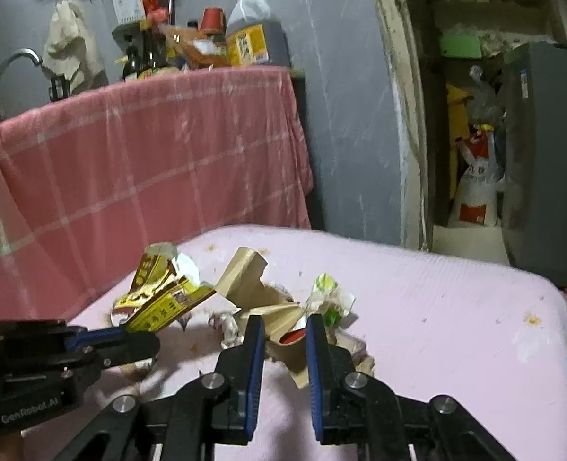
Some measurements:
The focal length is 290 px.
<question>As seen in the photo, which lies farther from the camera: pixel (500,207) or pixel (252,18)?</question>
<answer>Pixel (500,207), I'd say.</answer>
<question>If I drew a straight line from pixel (500,207) to pixel (335,22), how long would it be?</question>
<answer>Somewhere around 125.4cm.</answer>
<question>If you stretched a string from pixel (206,58) straight to pixel (252,18), how long would it be?</question>
<answer>Estimated: 14.3cm.</answer>
<question>How far away does pixel (206,58) sit from the point where this was shot?</question>
<answer>57.1cm, roughly.</answer>
<question>In the actual world, pixel (229,181) is how far from pixel (223,202)?</question>
<answer>Roughly 3.7cm in a straight line.</answer>
<question>depth of pixel (335,22)</question>
<answer>Roughly 50.7cm.</answer>
<question>checking depth order, pixel (413,404) or pixel (229,181) nearer the camera?</question>
<answer>It looks like pixel (413,404) is nearer.</answer>
<question>How far is pixel (223,202) from me, looking through this camera?</question>
<answer>Close to 47.0cm.</answer>
